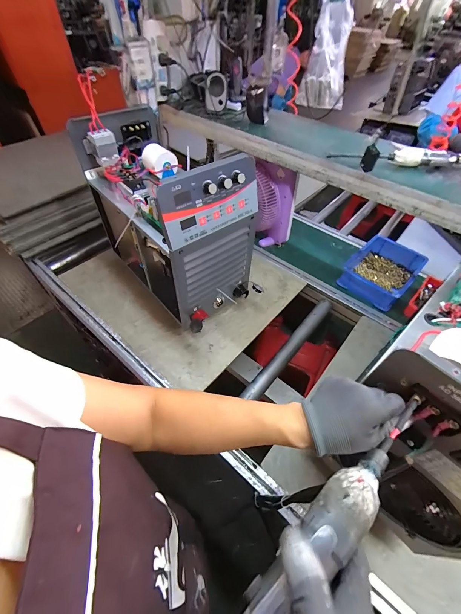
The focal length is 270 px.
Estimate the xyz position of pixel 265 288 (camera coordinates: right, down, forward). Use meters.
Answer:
(0.123, -0.065, 0.952)

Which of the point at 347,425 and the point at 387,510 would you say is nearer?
the point at 347,425

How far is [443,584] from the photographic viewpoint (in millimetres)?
501

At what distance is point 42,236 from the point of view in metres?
1.026

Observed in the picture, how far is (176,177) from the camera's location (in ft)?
1.653

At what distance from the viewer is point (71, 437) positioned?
221 millimetres

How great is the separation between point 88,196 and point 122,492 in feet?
3.692

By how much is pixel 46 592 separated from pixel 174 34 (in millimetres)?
1234

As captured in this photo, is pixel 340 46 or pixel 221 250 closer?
pixel 221 250

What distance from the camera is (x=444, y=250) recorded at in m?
1.154

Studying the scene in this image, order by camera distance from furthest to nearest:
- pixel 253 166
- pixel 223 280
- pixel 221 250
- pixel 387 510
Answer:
pixel 223 280
pixel 221 250
pixel 253 166
pixel 387 510

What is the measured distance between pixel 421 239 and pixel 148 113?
1211mm

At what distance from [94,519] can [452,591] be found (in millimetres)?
707

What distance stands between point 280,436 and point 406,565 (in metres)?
0.483

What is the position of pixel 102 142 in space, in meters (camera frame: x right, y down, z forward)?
(-0.345, -0.443, 0.716)

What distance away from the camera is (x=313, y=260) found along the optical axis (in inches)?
42.22

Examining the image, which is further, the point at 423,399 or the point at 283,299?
the point at 283,299

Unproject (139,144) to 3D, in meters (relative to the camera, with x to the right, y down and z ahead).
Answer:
(-0.274, -0.492, 0.805)

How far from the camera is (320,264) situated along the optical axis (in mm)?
1057

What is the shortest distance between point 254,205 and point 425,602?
0.863 metres

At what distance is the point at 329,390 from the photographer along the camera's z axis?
32.3 centimetres

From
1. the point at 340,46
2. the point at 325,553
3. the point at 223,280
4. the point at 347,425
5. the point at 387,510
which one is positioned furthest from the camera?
the point at 340,46

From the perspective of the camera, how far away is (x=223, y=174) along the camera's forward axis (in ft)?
1.837
